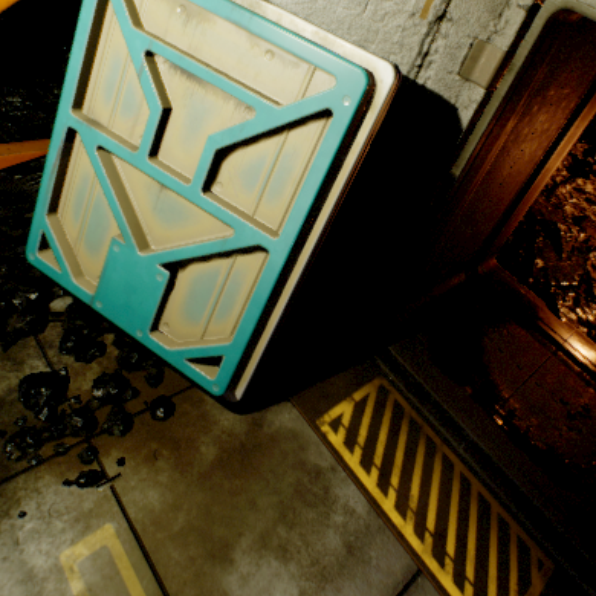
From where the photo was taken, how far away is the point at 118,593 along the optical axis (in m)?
2.35

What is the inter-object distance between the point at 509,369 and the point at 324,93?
2.72 metres

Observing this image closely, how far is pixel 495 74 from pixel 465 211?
123 centimetres

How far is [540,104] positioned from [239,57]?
1.88m

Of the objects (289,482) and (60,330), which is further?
(60,330)

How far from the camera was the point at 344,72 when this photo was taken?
6.19 feet

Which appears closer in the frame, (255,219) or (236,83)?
(236,83)

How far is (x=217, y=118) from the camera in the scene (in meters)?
2.28

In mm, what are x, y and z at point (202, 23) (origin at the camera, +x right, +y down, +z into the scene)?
(-444, -1279, 2136)

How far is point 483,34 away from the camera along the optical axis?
207cm

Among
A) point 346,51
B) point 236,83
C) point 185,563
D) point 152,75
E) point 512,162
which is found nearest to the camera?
point 346,51

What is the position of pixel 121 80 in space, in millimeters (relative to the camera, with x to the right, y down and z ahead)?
(-902, -1125, 2424)

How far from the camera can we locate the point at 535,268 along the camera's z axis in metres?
4.59

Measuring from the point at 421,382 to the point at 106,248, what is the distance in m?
2.17

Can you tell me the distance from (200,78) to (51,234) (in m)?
1.37

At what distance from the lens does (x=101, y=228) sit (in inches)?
111

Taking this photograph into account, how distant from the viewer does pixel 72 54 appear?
240cm

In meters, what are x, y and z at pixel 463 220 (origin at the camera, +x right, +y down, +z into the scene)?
(1.19, -0.56, 3.38)

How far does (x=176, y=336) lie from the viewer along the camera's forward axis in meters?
2.87

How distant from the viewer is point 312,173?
6.90 feet

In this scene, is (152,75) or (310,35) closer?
(310,35)

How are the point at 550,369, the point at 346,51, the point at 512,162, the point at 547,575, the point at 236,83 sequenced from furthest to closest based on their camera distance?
the point at 550,369 → the point at 512,162 → the point at 547,575 → the point at 236,83 → the point at 346,51

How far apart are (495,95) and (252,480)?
2.37 metres
